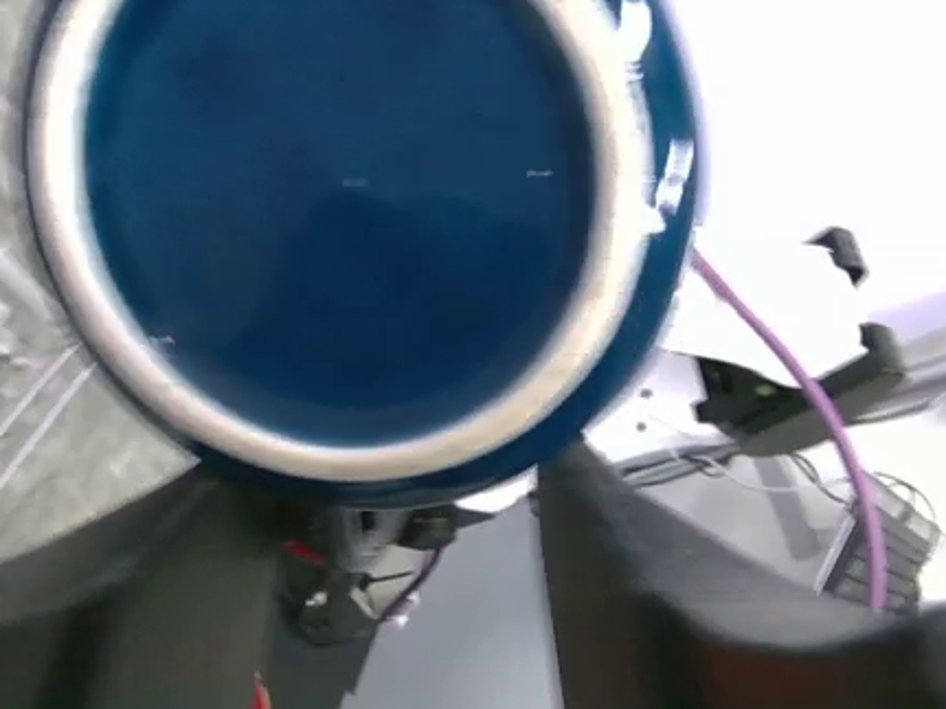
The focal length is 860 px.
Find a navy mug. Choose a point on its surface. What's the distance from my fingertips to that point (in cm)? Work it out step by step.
Where the fingertips would meet: at (410, 435), depth ≈ 14.9 cm
Navy mug: at (363, 145), depth ≈ 10.3 cm
Forward = object depth − fingertip depth = 10.3 − 14.9 = -4.6 cm
Right of the fingertips ≈ -0.4 cm
Down from the fingertips ≈ -4.0 cm
Total distance = √(forward² + right² + down²) = √((-4.6)² + (-0.4)² + (-4.0)²) = 6.1 cm
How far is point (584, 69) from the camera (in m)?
0.09
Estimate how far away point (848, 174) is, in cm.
78.6
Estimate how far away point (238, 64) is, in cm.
10.2
